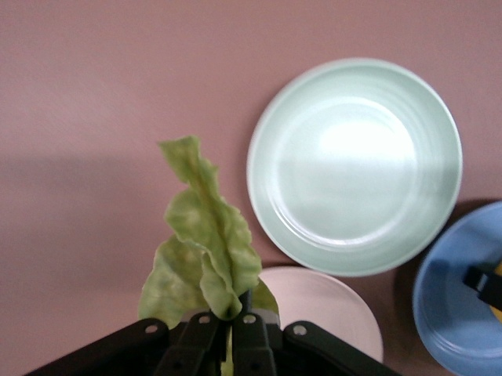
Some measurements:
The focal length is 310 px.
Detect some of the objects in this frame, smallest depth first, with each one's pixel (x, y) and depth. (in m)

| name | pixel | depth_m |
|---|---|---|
| light green plate | [354, 166] | 0.298 |
| blue bowl | [462, 332] | 0.327 |

